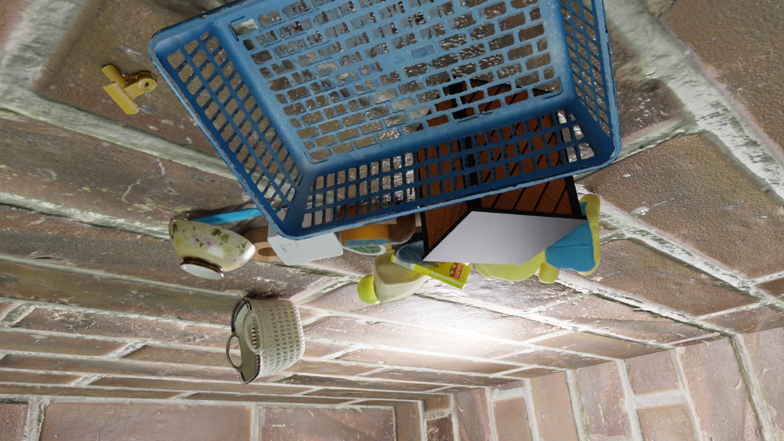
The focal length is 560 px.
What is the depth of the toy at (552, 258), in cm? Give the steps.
Opposite edges: (479, 273), (599, 197)
Physical span across the line of sight ≈ 23.9 cm
Apparent span = √((599 - 479)² + (273 - 197)²) = 142 px
Distance = focal length × physical span / apparent span = 560 × 23.9 / 142 = 94.3 cm
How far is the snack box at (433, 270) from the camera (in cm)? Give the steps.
Opposite edges: (395, 250), (467, 278)
Physical span across the line of sight ≈ 14.5 cm
Apparent span = √((467 - 395)² + (278 - 250)²) = 77 px
Distance = focal length × physical span / apparent span = 560 × 14.5 / 77 = 105.5 cm
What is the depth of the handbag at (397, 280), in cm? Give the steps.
Opposite edges: (373, 277), (428, 278)
Physical span across the line of sight ≈ 11.1 cm
Apparent span = √((428 - 373)² + (278 - 277)²) = 55 px
Distance = focal length × physical span / apparent span = 560 × 11.1 / 55 = 113.0 cm
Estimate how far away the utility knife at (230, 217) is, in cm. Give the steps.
Opposite edges: (195, 221), (259, 209)
Physical span across the line of sight ≈ 10.4 cm
Apparent span = √((259 - 195)² + (221 - 209)²) = 65 px
Distance = focal length × physical span / apparent span = 560 × 10.4 / 65 = 89.6 cm
